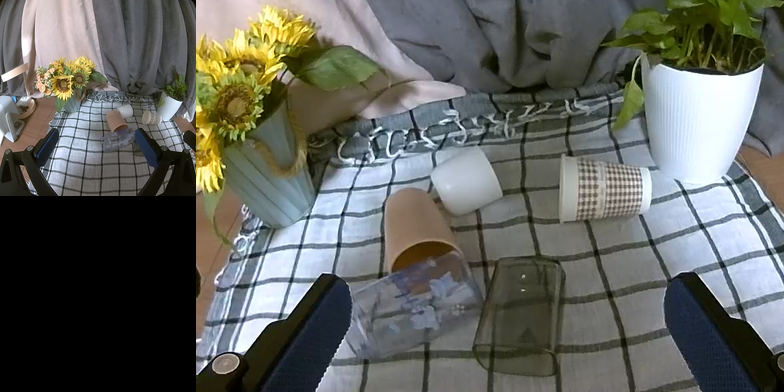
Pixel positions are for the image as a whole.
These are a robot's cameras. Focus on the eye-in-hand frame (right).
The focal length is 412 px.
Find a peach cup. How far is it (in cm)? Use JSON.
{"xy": [417, 229], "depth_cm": 38.2}
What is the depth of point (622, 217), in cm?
43.7
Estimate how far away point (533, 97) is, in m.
0.591
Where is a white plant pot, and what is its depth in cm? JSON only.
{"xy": [701, 119], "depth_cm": 38.8}
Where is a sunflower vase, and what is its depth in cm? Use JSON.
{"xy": [268, 179], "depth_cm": 45.5}
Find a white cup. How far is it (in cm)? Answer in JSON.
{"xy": [465, 180], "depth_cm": 45.0}
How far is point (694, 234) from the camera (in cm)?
39.9
